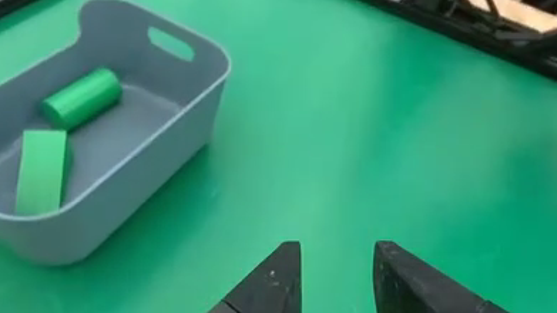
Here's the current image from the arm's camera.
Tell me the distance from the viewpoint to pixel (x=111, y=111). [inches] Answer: 16.3 inches from the camera.
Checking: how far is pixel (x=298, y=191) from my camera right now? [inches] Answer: 15.5 inches from the camera.
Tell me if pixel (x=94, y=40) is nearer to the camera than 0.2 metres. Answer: no
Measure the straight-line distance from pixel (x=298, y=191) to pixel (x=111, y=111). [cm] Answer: About 17.9 centimetres.
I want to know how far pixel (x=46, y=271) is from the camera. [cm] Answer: I'd say 31.5 centimetres.
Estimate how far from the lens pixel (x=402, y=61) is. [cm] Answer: I'd estimate 54.9 centimetres.
